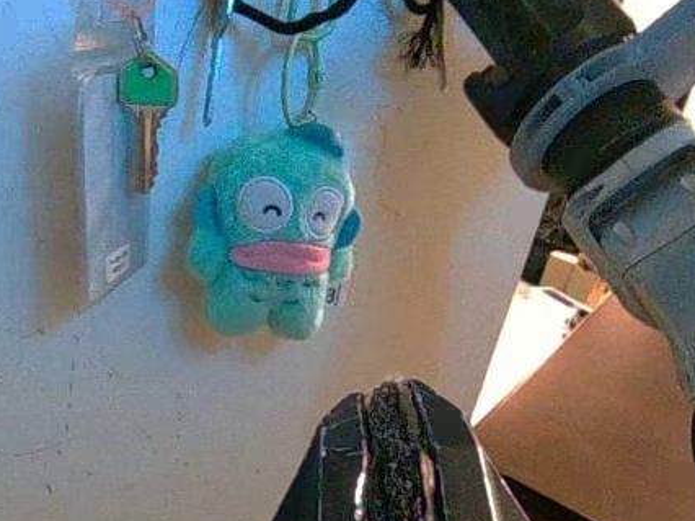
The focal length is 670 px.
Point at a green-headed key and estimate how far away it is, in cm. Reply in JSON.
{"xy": [149, 85], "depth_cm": 20.1}
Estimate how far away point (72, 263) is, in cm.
22.4
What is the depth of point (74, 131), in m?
0.20
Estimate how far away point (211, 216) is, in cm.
25.0
